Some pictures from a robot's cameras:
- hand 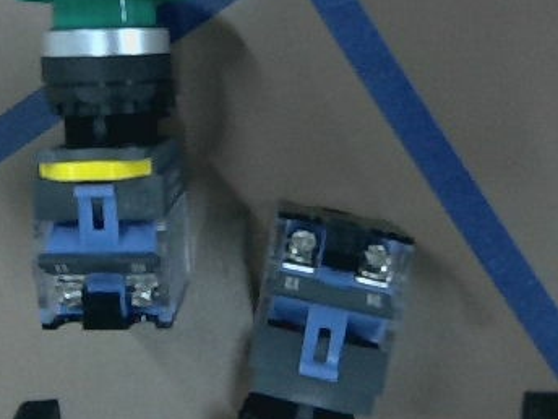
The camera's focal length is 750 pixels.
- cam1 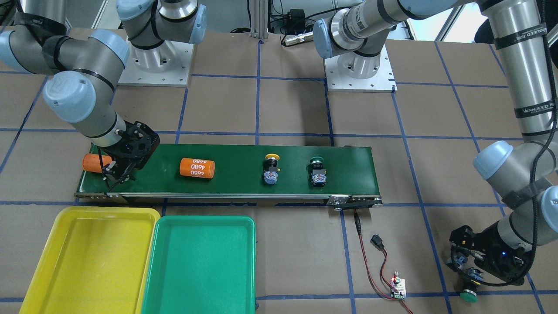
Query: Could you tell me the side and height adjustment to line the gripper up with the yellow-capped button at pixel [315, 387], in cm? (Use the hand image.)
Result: In the plane perpendicular to the gripper's axis, the tool must move to align with the yellow-capped button at pixel [315, 387] by 0.6 cm right and 0.6 cm up.
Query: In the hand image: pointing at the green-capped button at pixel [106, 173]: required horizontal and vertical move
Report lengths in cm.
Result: The planar move that aligns the end effector with the green-capped button at pixel [106, 173] is 3.7 cm left and 5.2 cm up.
